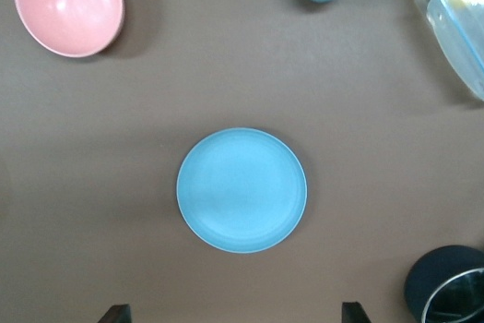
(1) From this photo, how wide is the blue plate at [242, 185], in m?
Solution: The estimated width of the blue plate at [242, 185] is 0.203 m.
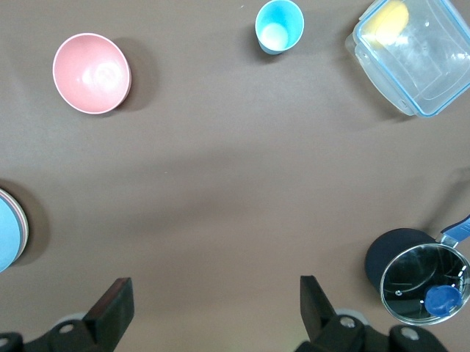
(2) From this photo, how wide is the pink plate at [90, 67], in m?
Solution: The estimated width of the pink plate at [90, 67] is 0.136 m.
